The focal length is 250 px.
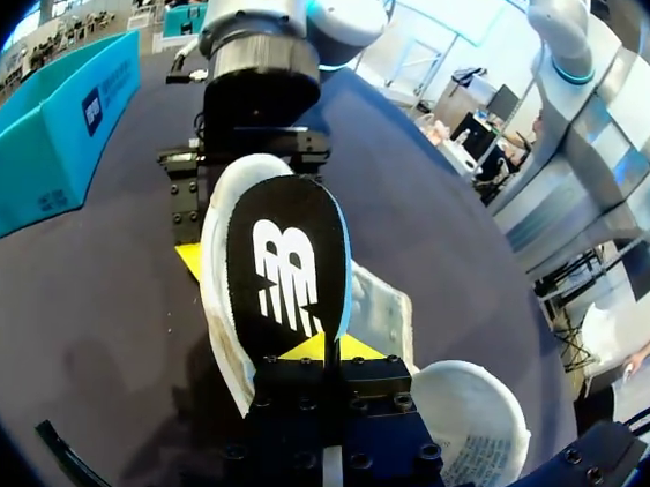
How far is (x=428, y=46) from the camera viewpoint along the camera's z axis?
2.125 m

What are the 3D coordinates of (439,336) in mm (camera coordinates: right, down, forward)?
(123, 101, 231)

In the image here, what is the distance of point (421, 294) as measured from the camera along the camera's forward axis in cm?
25.4

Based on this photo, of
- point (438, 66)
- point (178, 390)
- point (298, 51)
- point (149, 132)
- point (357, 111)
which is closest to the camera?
point (298, 51)

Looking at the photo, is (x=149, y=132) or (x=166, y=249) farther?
(x=149, y=132)

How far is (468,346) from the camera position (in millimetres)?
233

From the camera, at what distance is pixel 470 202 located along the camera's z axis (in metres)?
0.402

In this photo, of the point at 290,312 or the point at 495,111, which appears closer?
the point at 290,312

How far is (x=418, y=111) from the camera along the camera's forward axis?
9.047ft

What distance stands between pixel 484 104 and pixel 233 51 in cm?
287.9

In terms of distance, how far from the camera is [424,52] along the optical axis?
221.6cm

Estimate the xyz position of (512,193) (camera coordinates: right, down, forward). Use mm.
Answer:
(609, -163, 615)

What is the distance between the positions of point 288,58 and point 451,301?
11.38 inches

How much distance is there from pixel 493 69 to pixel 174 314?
3.293 metres

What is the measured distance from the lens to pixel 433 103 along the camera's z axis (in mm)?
2671

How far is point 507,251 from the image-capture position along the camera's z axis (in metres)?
0.364

